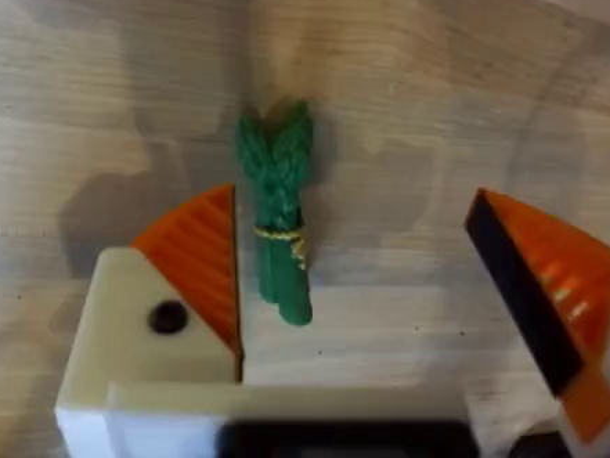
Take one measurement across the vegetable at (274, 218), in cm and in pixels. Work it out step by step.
Actual span ≈ 9.1 cm
Endpoints: (274, 105), (274, 303)
Span in the image = 303 − 105 = 198 px
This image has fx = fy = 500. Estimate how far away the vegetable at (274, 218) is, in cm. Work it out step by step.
Distance = focal length × actual span / span in the image = 500 × 9.1 / 198 = 23.0 cm
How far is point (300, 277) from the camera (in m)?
0.230
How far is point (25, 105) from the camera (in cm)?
19.5
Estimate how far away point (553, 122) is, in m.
0.287
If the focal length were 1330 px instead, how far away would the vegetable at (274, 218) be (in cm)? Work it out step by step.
Distance = focal length × actual span / span in the image = 1330 × 9.1 / 198 = 61.1 cm
